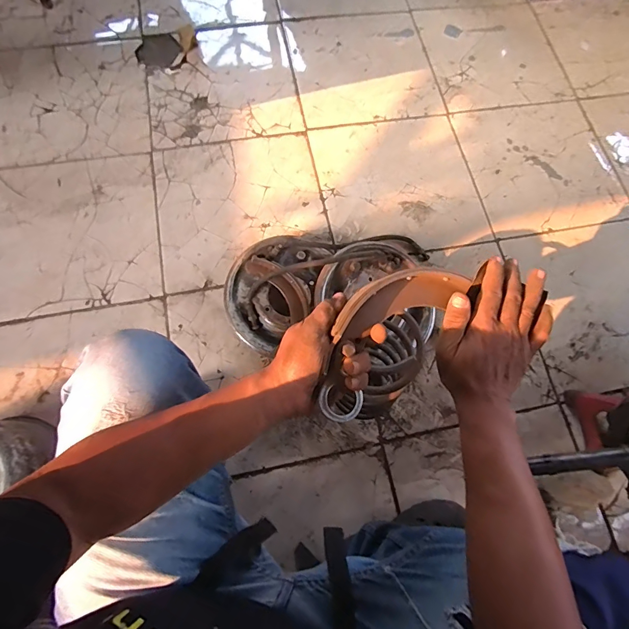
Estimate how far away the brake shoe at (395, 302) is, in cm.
39.7
